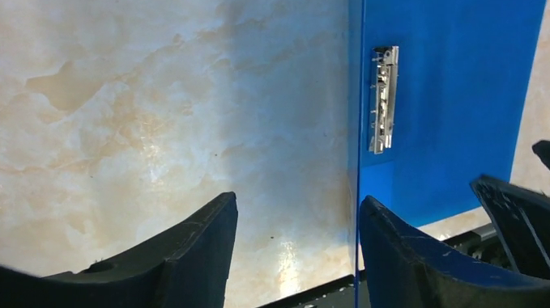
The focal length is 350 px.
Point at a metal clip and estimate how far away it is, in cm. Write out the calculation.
Position in the image: (385, 54)
Opposite edges: (380, 153), (385, 47)
Span in pixels = sqrt((385 - 380)**2 + (153 - 47)**2) = 106 px
Real span ~ 10.4 cm
Depth = focal length * real span / span in pixels = 350 * 10.4 / 106 = 34.3 cm
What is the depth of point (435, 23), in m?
0.33
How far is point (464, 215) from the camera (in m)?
0.46
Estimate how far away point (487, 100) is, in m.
0.40
